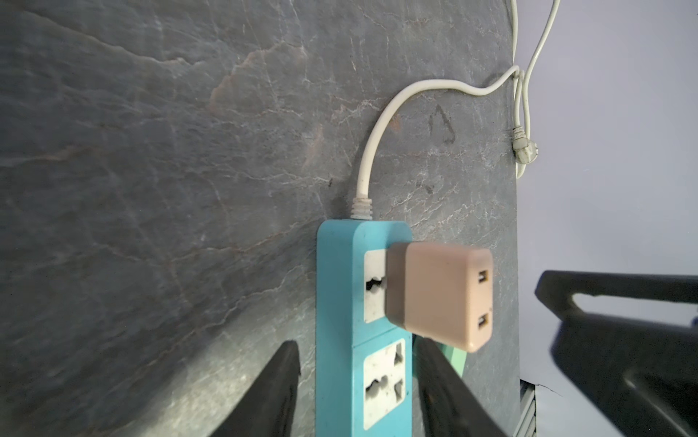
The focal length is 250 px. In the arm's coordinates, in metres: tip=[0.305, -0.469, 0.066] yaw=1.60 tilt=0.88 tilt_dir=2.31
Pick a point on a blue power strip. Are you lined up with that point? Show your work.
Blue power strip: at (347, 339)
Where the gripper would land if it went straight down: (289, 323)
Gap right in the picture ≈ 0.015 m
Gap up in the picture ≈ -0.003 m
Picture right, in the arm's axes = (cos(yaw), sin(yaw)) = (cos(1.60), sin(1.60)) = (-0.029, 1.000)
Picture up, in the arm's axes = (-sin(yaw), cos(yaw)) = (-1.000, -0.029)
Move = gap right × picture right + gap up × picture up = 0.015 × (-0.029, 1.000) + (-0.003) × (-1.000, -0.029) = (0.003, 0.015) m
New position = tip + move = (0.305, -0.469) + (0.003, 0.015) = (0.308, -0.454) m
Distance to move = √(0.003² + 0.015²) = 0.015 m
Lined up (within 0.02 m)? 0.015 < 0.02, so yes
